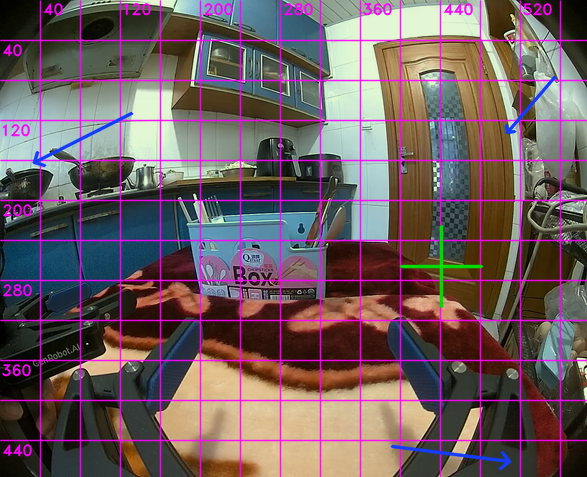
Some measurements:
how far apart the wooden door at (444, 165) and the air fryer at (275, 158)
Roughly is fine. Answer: 1.06 meters
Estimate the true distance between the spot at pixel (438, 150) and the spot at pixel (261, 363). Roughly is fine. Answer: 1.51 meters
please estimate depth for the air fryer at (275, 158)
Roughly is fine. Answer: 1.24 meters
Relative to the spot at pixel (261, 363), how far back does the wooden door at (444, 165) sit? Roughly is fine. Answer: 0.92 meters
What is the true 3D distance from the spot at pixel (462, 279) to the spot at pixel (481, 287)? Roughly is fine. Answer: 0.15 meters
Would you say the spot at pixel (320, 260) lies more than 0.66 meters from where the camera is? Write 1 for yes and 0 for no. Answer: 0
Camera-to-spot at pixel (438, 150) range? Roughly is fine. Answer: 1.09 meters
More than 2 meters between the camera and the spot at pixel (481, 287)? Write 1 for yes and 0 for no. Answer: 0
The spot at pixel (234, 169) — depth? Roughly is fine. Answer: 1.08 meters
